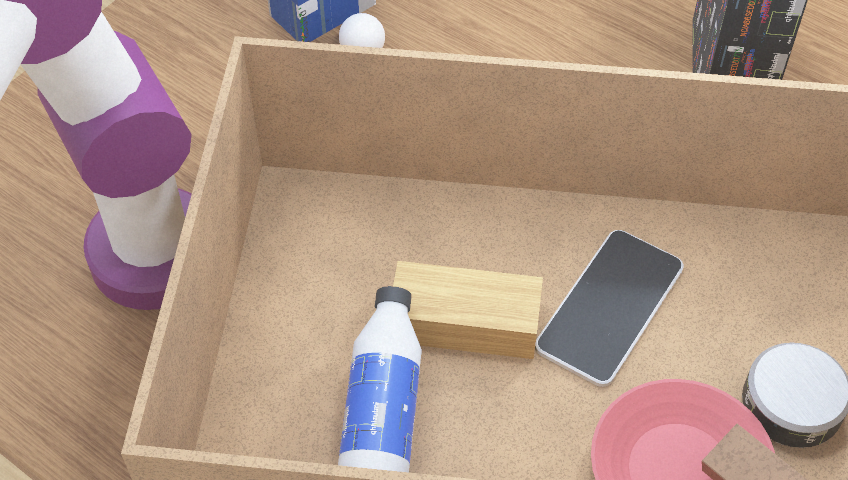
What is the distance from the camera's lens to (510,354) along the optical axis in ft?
3.710

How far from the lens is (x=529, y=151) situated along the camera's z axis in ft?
3.926

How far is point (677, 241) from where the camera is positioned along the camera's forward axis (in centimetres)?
120.5

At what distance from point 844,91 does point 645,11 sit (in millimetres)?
338

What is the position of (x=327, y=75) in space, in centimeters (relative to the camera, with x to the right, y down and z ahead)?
(-8.5, -14.4, 114.4)

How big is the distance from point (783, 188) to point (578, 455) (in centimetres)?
32.6

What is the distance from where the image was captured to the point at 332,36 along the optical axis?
1363 millimetres

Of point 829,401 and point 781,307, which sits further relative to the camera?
point 781,307

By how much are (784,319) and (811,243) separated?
0.091 meters

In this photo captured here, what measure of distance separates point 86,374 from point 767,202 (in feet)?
2.090

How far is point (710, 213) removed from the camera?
1223mm

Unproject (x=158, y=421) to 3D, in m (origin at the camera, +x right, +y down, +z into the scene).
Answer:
(-0.195, 0.133, 0.957)

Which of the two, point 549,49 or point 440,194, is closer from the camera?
point 440,194

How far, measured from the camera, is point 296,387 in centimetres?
111.6

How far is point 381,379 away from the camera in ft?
3.404

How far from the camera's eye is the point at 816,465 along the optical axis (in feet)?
3.518

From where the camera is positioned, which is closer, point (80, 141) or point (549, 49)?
point (80, 141)
